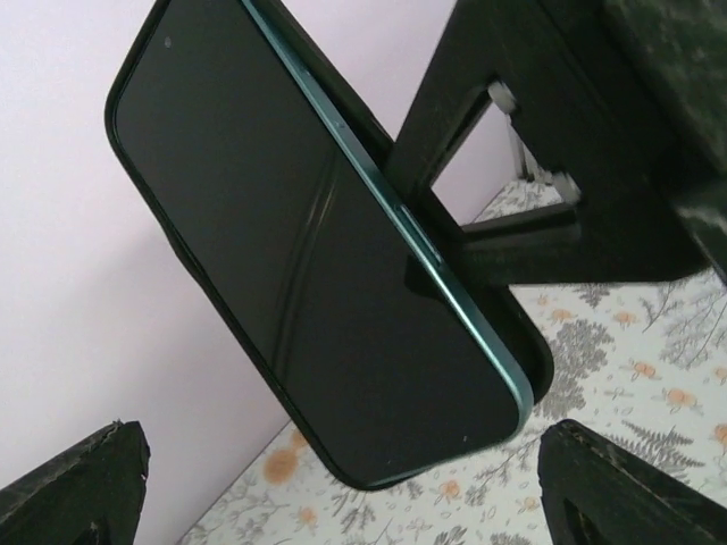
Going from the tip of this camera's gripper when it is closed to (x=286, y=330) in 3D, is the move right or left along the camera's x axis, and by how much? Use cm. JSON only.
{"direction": "left", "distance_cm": 1.9}

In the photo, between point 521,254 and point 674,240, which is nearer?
point 674,240

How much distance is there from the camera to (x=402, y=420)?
13.4 centimetres

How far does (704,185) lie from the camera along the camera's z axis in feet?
0.23

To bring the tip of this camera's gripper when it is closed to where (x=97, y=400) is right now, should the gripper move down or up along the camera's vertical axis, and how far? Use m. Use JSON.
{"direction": "down", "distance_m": 0.074}

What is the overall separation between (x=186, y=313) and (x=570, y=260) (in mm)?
393

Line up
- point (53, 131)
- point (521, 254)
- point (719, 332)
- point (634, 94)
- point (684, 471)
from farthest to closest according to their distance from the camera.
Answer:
point (719, 332), point (684, 471), point (53, 131), point (521, 254), point (634, 94)

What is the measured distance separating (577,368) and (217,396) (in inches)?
13.85

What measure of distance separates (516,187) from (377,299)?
2.079 feet

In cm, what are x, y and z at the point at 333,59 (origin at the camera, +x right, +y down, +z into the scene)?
(-2.9, -20.2, 46.4)

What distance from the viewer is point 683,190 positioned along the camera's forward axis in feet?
0.24

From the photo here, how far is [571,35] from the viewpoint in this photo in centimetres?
8.0

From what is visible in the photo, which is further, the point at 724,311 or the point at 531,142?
the point at 724,311

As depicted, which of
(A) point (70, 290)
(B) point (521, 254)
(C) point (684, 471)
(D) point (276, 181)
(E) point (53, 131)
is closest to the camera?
(B) point (521, 254)

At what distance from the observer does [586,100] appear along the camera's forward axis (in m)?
0.08

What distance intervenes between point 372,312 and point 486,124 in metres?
0.59

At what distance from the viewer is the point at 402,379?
130 millimetres

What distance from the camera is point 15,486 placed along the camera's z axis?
0.210 feet

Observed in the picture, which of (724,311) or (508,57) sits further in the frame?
(724,311)

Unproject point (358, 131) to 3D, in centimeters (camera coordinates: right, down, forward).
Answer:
(-0.1, -3.5, 12.2)

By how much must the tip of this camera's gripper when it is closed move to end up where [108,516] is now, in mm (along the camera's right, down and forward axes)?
(-38, 6, -16)

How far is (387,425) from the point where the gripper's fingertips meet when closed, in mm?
45

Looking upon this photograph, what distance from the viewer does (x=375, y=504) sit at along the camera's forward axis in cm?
45.3

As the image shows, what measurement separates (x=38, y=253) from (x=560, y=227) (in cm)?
36.3

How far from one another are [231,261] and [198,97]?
50mm

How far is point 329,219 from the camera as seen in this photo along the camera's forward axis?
126 mm

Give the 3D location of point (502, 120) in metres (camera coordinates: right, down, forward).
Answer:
(0.187, -0.205, 0.676)
